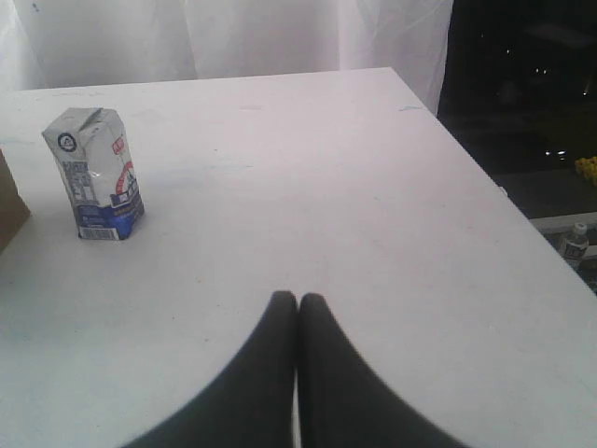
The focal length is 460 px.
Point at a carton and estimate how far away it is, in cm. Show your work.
Pixel: (92, 175)
Edge pixels: (74, 107), (122, 239)
Span in pixels = sqrt((122 - 74)^2 + (239 - 107)^2) = 140 px
Actual span: about 11.4 cm
Distance = focal length * actual span / span in pixels = 460 * 11.4 / 140 = 37.5 cm
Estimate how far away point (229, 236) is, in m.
0.397
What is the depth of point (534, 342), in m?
0.295
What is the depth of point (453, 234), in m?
0.384
